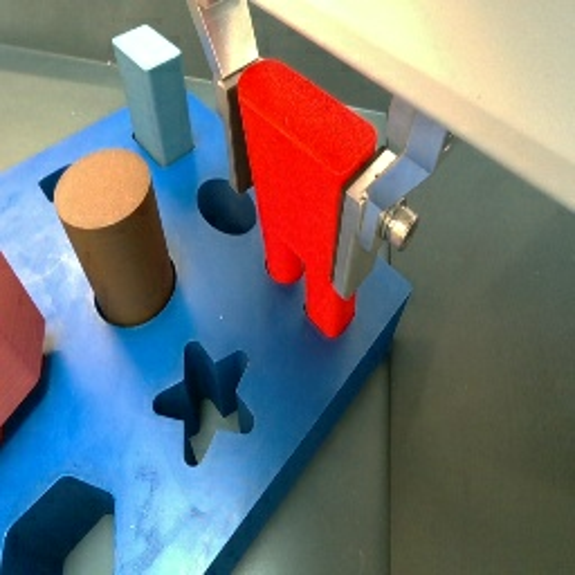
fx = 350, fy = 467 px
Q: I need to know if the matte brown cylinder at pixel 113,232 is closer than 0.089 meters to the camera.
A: no
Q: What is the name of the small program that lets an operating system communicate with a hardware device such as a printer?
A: A device driver
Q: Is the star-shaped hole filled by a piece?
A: No, the star-shaped hole is empty.
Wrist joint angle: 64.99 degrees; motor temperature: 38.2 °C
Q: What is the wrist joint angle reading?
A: The wrist joint angle is 64.99 degrees.
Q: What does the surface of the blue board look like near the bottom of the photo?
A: It is smooth with pale, cloudy smudges on it.
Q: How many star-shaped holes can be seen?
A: Just one.
